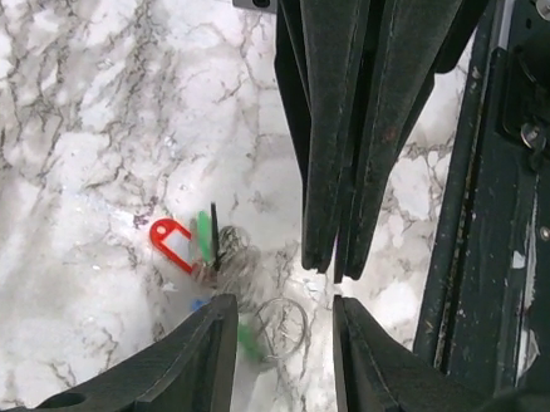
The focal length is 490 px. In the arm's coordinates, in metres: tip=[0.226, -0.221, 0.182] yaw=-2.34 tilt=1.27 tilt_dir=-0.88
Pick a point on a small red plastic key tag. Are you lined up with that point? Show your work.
Small red plastic key tag: at (165, 227)
Spot straight below the gripper: (199, 376)
Offset right in the picture ≈ -0.030 m
Offset up in the picture ≈ 0.090 m
Picture right, in the arm's axes = (cos(yaw), sin(yaw)) = (cos(-2.34), sin(-2.34)) = (-0.696, -0.718)
Picture up, in the arm's axes = (-sin(yaw), cos(yaw)) = (0.718, -0.696)
Move = offset right × picture right + offset up × picture up = -0.030 × (-0.696, -0.718) + 0.090 × (0.718, -0.696) = (0.085, -0.041) m
Target = tip + move = (0.226, -0.221) + (0.085, -0.041) = (0.311, -0.262) m
Distance to move = √(0.085² + (-0.041)²) = 0.094 m
Lined up (within 0.02 m)? 0.094 ≥ 0.02, so no
